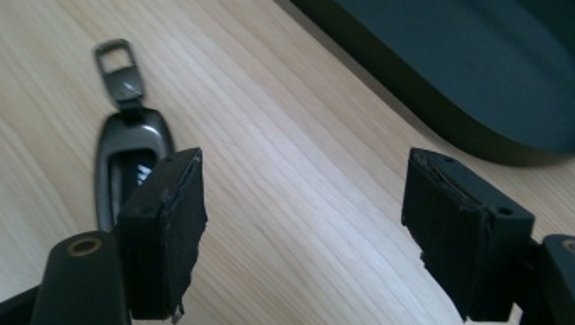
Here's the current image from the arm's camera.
<question>How far from pixel (344, 211) is pixel (250, 189) in millimetres?</question>
<answer>52</answer>
<question>How far away does pixel (344, 211) sit from the point where this was shot in millimetres?</question>
<answer>198</answer>
<question>Checking: how far is pixel (437, 149) from my camera right now in millimetres?</question>
<answer>213</answer>
<question>how far away is pixel (171, 37) from the camera in this shot
Measure in millimetres.</question>
<answer>218</answer>
<question>How far away from the viewer does pixel (83, 91) sit in millimetres?</question>
<answer>204</answer>
<question>Compute the depth of pixel (552, 177) in camera coordinates. Measure in millimetres.</question>
<answer>213</answer>
<question>How far is pixel (562, 164) from where the picture was taken in millimetres?</question>
<answer>216</answer>
<question>How far is pixel (250, 189) from me, looking through this camera in millimetres?</question>
<answer>197</answer>
